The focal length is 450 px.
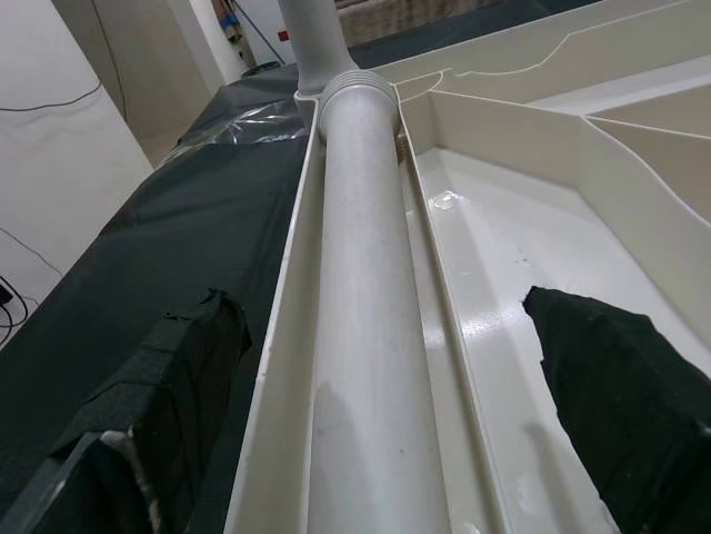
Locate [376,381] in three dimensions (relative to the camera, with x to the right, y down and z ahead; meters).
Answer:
(0.003, 0.027, 0.116)

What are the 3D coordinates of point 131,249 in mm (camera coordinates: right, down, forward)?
(-159, -18, 302)

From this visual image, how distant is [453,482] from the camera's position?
12.4 centimetres

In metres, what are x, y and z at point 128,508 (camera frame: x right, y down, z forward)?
(-0.033, 0.032, 0.062)

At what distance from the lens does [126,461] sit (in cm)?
6.0

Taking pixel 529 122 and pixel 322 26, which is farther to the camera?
pixel 322 26

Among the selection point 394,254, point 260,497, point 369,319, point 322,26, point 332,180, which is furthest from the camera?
point 322,26

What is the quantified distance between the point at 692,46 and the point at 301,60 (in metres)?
0.253

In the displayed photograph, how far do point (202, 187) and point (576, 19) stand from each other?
29.6 cm

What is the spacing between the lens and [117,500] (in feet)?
0.199

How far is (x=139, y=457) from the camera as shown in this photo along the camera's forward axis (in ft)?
0.201

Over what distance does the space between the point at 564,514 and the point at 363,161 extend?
0.156m

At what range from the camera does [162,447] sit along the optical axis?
6.7cm

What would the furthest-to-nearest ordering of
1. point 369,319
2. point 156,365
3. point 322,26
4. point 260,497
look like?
point 322,26
point 369,319
point 260,497
point 156,365

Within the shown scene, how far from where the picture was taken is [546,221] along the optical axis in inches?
7.84

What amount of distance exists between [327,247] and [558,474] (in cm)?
10.4

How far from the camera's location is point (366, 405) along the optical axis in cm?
11.2

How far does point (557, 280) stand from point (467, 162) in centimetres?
10.9

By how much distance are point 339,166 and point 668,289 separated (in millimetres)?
140

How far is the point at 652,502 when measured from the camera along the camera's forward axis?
0.065 m

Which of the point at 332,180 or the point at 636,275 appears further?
the point at 332,180

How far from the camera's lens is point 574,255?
7.04 inches
